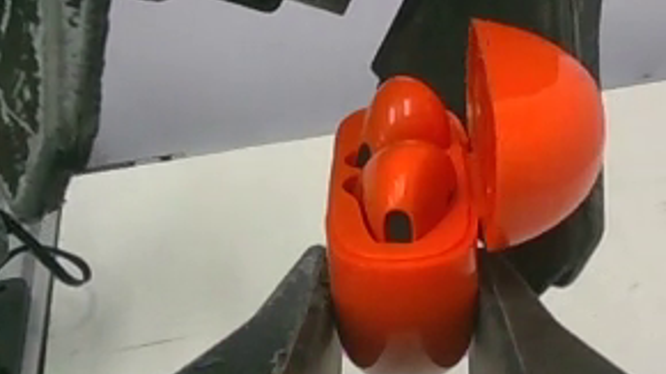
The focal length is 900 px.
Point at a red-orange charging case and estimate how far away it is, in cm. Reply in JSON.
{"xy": [426, 189], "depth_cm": 11.4}
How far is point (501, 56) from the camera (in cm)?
12.1
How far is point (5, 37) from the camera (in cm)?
10.1
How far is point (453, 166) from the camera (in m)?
0.12
